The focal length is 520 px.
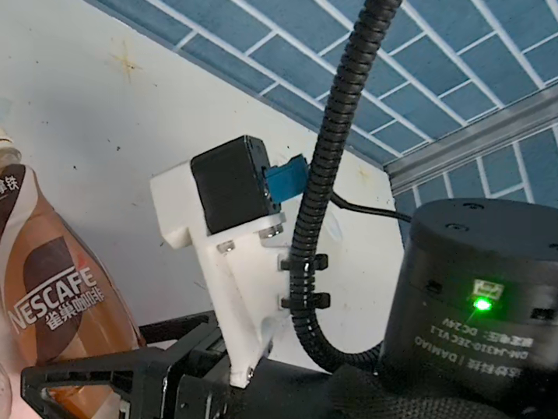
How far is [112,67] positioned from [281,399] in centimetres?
28.5

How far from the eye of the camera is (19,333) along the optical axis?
22.7 centimetres

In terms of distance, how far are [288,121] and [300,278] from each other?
41.2 centimetres

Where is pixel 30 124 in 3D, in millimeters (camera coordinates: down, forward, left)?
(-51, 316, 156)

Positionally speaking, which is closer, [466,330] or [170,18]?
[466,330]

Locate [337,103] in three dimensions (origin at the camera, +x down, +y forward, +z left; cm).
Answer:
(-2.9, 18.7, -1.5)

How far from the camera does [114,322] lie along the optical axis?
23.9 cm

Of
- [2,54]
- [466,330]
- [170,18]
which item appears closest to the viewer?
[466,330]

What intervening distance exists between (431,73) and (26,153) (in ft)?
1.58

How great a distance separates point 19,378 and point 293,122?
0.43 meters

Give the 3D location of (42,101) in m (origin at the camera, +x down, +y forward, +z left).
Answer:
(-0.066, 0.331, 0.154)

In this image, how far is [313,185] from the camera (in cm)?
19.5

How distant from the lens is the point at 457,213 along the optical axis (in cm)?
19.6

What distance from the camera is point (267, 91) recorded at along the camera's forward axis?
0.62 m

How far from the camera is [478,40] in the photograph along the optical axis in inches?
24.98

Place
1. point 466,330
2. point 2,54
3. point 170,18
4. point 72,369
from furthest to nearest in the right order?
point 170,18
point 2,54
point 72,369
point 466,330

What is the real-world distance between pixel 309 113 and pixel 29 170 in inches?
17.76

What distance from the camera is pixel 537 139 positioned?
2.553ft

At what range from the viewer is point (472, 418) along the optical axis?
0.17 metres

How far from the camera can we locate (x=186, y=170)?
0.712 feet

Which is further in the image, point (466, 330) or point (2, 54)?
point (2, 54)

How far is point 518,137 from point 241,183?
64.8cm

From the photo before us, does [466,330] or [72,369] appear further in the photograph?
[72,369]
